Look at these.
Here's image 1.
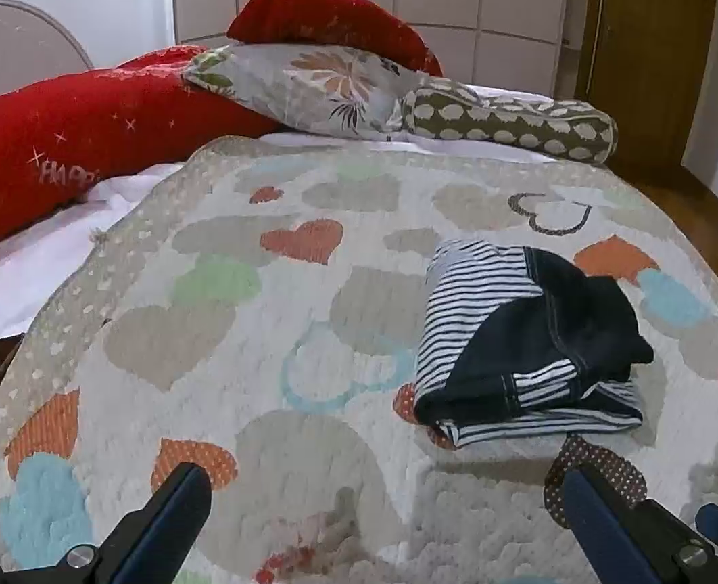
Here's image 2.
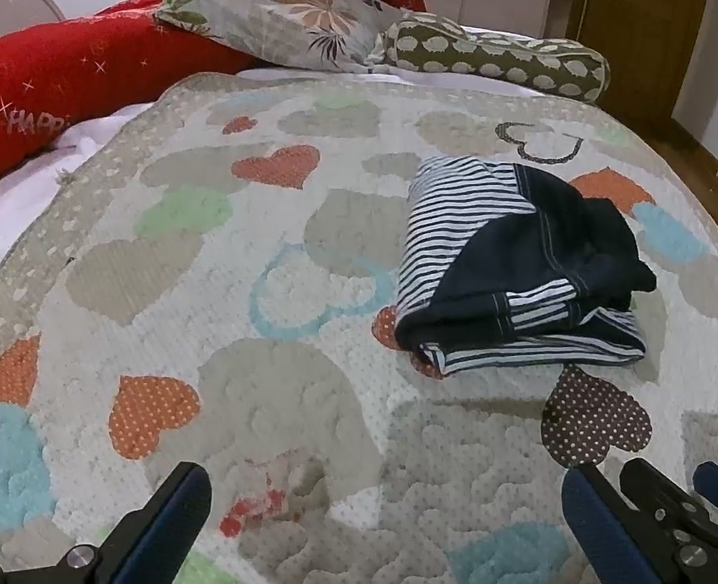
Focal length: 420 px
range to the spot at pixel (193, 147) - 0.453 m
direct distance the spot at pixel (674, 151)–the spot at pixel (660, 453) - 2.741 m
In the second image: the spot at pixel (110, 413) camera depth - 0.207 m
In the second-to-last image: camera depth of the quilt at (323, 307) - 0.355 m
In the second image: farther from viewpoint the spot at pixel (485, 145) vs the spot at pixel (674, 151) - the spot at pixel (674, 151)
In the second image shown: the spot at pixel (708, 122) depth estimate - 1.866 m
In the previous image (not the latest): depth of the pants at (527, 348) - 0.250 m
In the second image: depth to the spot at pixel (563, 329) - 0.219 m
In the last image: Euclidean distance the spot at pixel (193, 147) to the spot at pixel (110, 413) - 0.350 m
